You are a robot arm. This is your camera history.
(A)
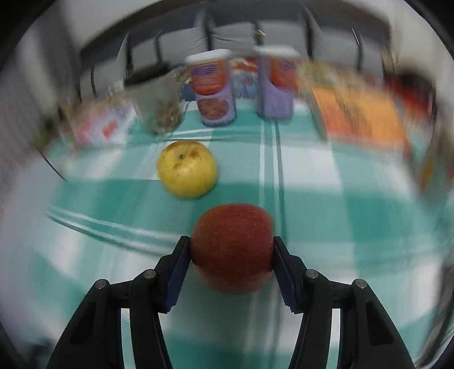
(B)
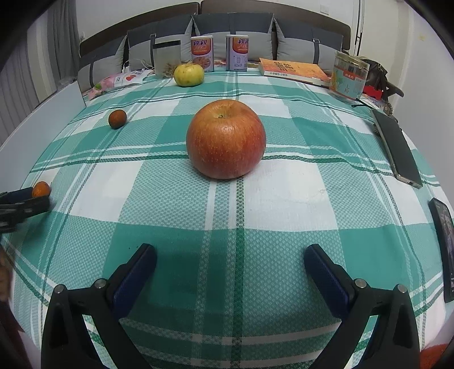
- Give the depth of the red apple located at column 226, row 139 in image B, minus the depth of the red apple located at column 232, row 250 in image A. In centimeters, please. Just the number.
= 2.2
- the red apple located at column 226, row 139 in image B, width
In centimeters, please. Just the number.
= 6.4
